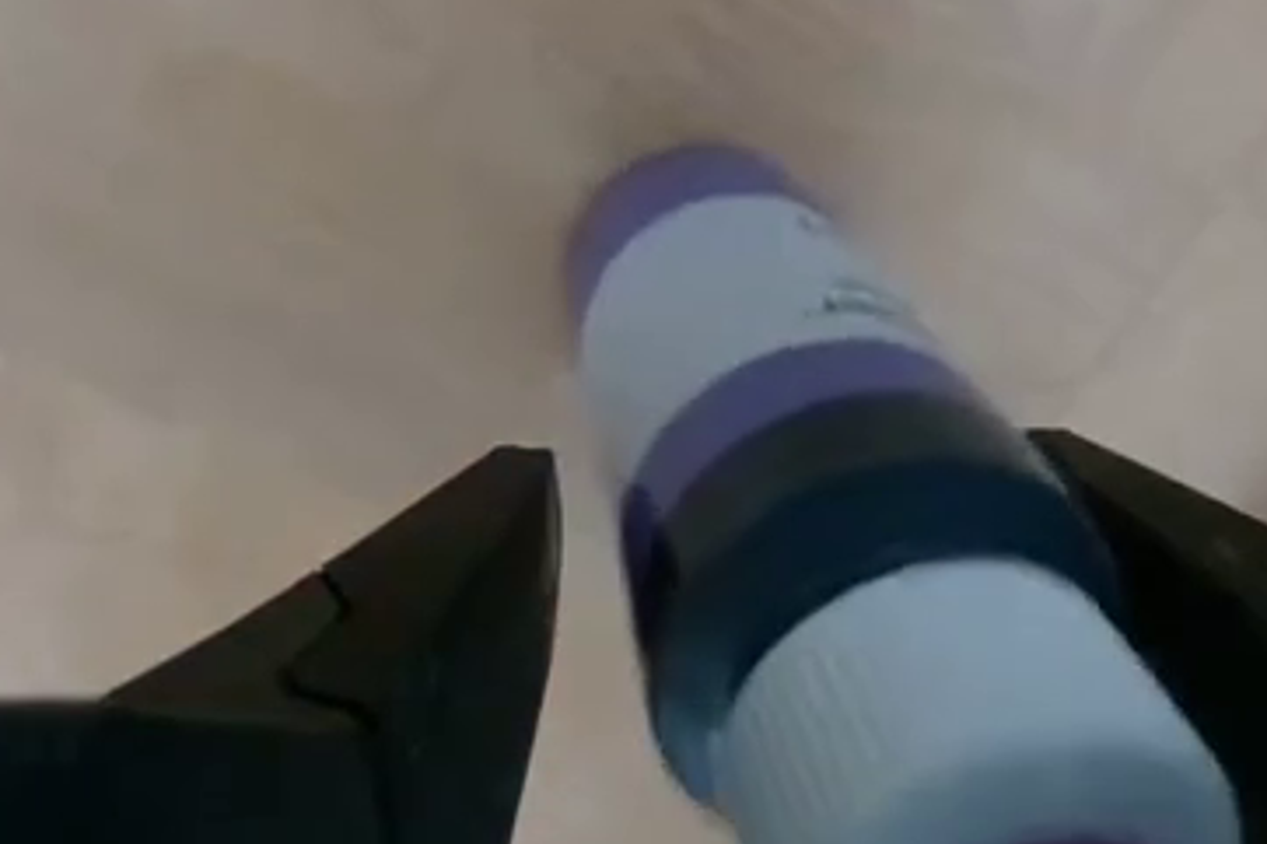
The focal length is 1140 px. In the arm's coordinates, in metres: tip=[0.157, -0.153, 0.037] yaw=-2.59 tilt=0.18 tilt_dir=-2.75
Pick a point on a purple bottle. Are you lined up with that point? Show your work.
Purple bottle: at (838, 502)
Going straight down, the gripper lands at: (709, 301)
Error right in the picture: about -0.004 m
Error up in the picture: about 0.016 m (as if seen from straight overhead; perspective puts the point's pixel below the landing spot)
Picture right, in the arm's axes = (cos(yaw), sin(yaw)) = (cos(-2.59), sin(-2.59)) = (-0.852, -0.524)
Picture up, in the arm's axes = (-sin(yaw), cos(yaw)) = (0.524, -0.852)
Move = error right * picture right + error up * picture up = -0.004 * (-0.852, -0.524) + 0.016 * (0.524, -0.852) = (0.012, -0.012) m
Target = tip + move = (0.157, -0.153) + (0.012, -0.012) = (0.169, -0.165) m
Length of the move = sqrt(0.012^2 + (-0.012)^2) = 0.017 m
Lined up (within 0.02 m)? 0.017 < 0.02, so yes
